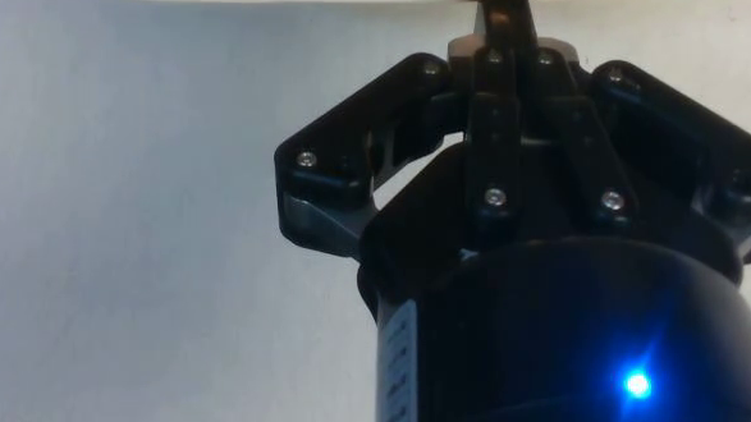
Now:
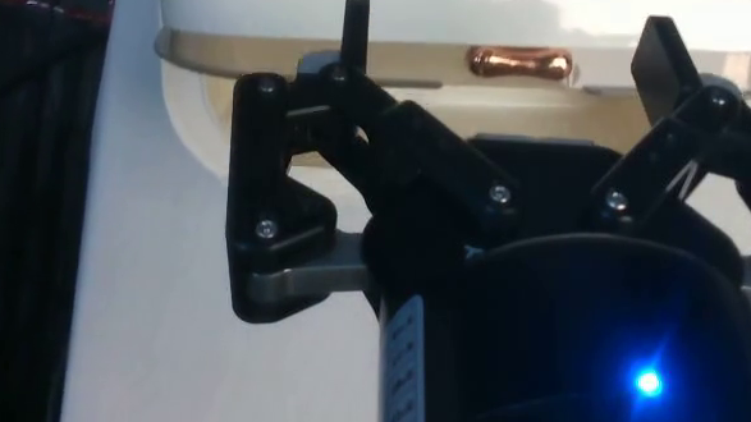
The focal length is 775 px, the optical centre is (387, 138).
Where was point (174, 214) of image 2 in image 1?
[76, 84]
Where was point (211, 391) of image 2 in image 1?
[164, 339]
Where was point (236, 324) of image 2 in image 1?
[187, 244]
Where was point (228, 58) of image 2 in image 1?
out of view
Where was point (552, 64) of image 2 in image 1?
out of view
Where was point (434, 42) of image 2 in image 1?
out of view
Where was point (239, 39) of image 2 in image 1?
out of view
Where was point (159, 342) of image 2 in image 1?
[82, 272]
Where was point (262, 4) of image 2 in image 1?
out of view
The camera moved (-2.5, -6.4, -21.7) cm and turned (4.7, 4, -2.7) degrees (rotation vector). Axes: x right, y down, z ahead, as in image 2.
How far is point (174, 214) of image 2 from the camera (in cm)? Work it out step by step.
Match in image 1: (76, 84)
Lens distortion: small
Without the rotation = (76, 84) rotated by (-4.7, -4, 2.7) degrees = (14, 131)
Shift in x = 14 − 174 = -160 px
Pixels from centre = 14 − 387 = -373 px
Depth = (focal length × move right − pixels from centre × move ahead) / shift = (775 × (-2.5) − (-373) × (-21.7)) / (-160) = (-1937.5 − 8094.1) / (-160) = -10031.6 / (-160) = 62.7 cm
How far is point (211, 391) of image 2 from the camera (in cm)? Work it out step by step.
Match in image 1: (164, 339)
Lens distortion: small
Without the rotation = (164, 339) rotated by (-4.7, -4, 2.7) degrees = (86, 402)
Shift in x = 86 − 211 = -125 px
Pixels from centre = 86 − 387 = -301 px
Depth = (focal length × move right − pixels from centre × move ahead) / shift = (775 × (-2.5) − (-301) × (-21.7)) / (-125) = (-1937.5 − 6531.7) / (-125) = -8469.2 / (-125) = 67.8 cm
